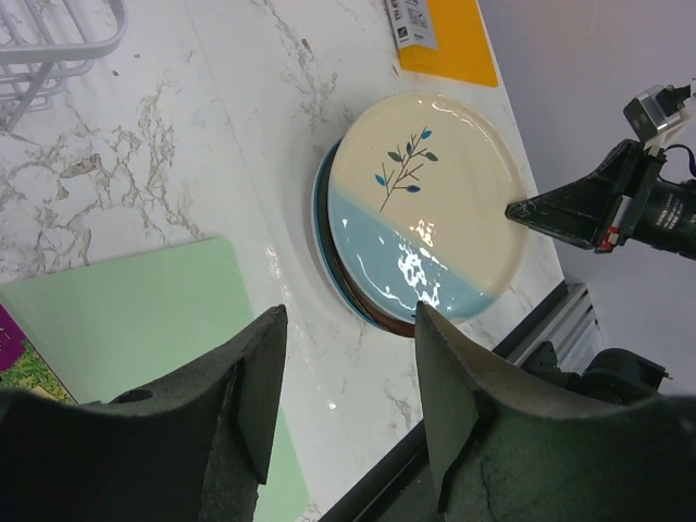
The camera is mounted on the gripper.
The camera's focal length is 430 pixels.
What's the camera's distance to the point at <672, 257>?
0.659 meters or so.
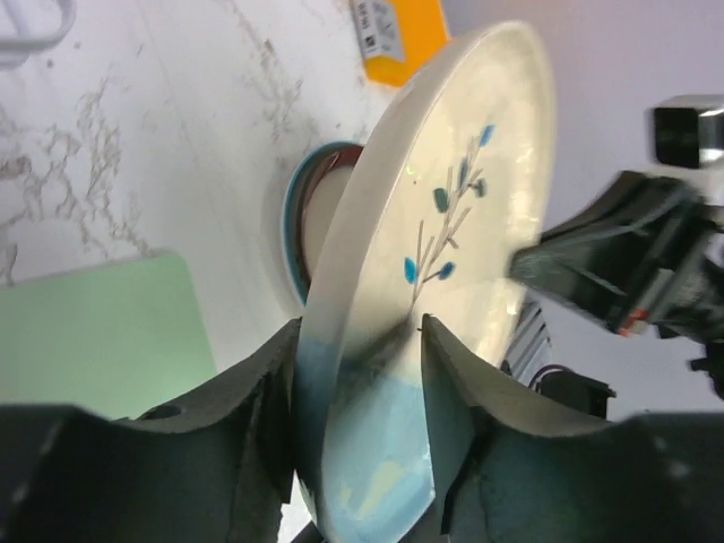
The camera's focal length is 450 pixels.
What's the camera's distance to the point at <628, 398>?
0.780 meters or so.
